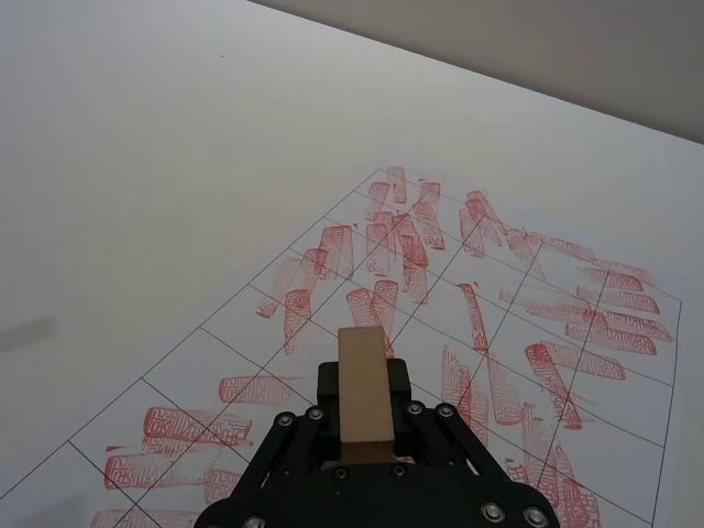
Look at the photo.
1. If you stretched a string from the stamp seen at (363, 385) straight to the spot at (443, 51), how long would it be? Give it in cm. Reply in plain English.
The distance of the stamp seen at (363, 385) from the spot at (443, 51) is about 39.3 centimeters.
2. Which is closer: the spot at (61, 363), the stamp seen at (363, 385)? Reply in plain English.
Comparing how far the spot at (61, 363) and the stamp seen at (363, 385) are from the camera, the nearer is the stamp seen at (363, 385).
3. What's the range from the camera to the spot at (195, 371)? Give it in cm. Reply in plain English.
From the lens, the spot at (195, 371) is about 18.4 centimeters away.
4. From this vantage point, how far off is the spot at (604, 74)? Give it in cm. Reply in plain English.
The depth at the spot at (604, 74) is 37.2 centimeters.
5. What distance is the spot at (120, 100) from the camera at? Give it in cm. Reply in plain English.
The spot at (120, 100) has a depth from the camera of 32.8 centimeters.
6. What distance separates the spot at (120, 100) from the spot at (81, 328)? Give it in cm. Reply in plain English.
The straight-line distance between the spot at (120, 100) and the spot at (81, 328) is 21.2 centimeters.
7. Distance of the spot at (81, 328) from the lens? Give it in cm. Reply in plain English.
In this image, the depth of the spot at (81, 328) is roughly 19.4 centimeters.
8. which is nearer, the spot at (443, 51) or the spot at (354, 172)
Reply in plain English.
The spot at (443, 51) and the spot at (354, 172) differ in depth, and the closer of them is the spot at (354, 172).
